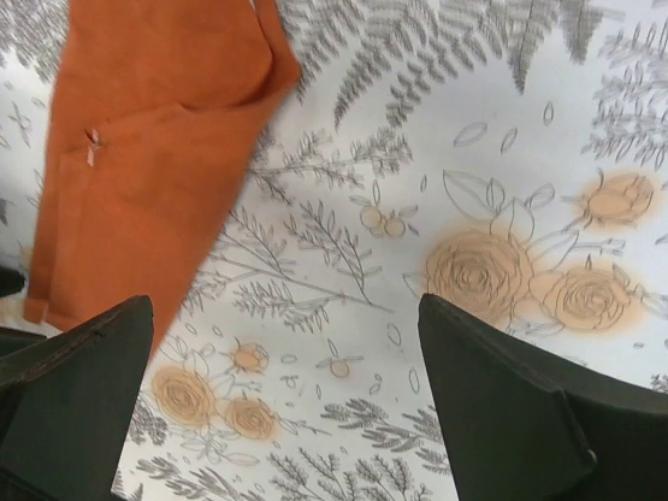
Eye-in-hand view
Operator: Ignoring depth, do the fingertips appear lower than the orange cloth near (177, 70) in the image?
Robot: Yes.
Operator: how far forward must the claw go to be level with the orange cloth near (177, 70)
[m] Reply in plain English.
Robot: Along the gripper's pointing direction, the orange cloth near (177, 70) lies ahead of the fingertips by 0.097m.
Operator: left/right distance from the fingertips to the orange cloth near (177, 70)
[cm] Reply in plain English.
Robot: Taken left-right from the claw, the orange cloth near (177, 70) is located 4.5cm to the left.
